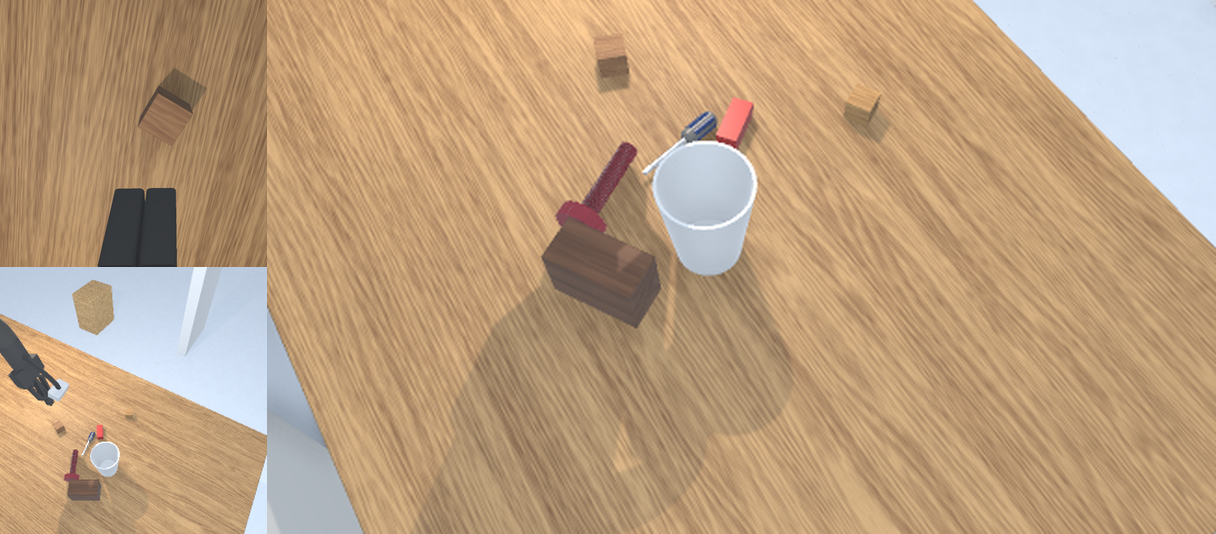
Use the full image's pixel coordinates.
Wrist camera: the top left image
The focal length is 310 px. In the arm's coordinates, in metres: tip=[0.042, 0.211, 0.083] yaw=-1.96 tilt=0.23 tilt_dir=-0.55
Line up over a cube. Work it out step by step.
Cube: at (165, 116)
Going straight down, the gripper lands at: (155, 107)
Offset right in the picture ≈ 0.008 m
Offset up in the picture ≈ -0.006 m
Picture right, in the arm's axes = (cos(yaw), sin(yaw)) = (cos(-1.96), sin(-1.96)) = (-0.379, -0.925)
Picture up, in the arm's axes = (-sin(yaw), cos(yaw)) = (0.925, -0.379)
Move = offset right · picture right + offset up · picture up = 0.008 · (-0.379, -0.925) + (-0.006) · (0.925, -0.379) = (-0.009, -0.005) m
Target = tip + move = (0.042, 0.211) + (-0.009, -0.005) = (0.033, 0.206) m
Distance to move = √((-0.009)² + (-0.005)²) = 0.010 m
Lined up before the move (within 0.02 m)? 0.010 < 0.02, so yes
